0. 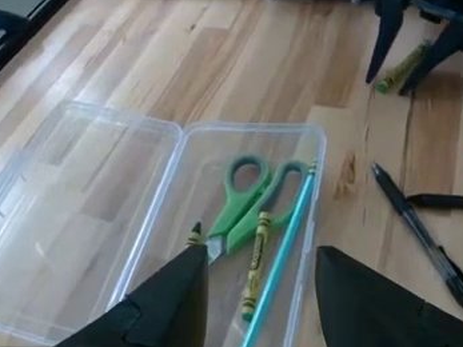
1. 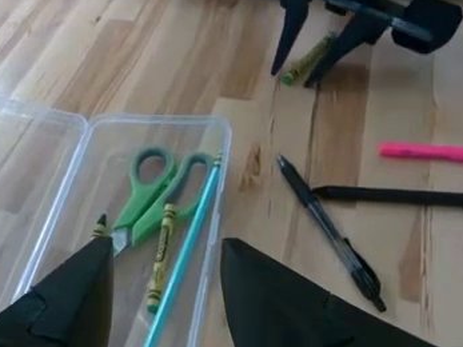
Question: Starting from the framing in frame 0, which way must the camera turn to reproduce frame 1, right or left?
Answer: Right.

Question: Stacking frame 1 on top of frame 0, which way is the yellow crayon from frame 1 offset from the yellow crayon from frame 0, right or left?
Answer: Left.

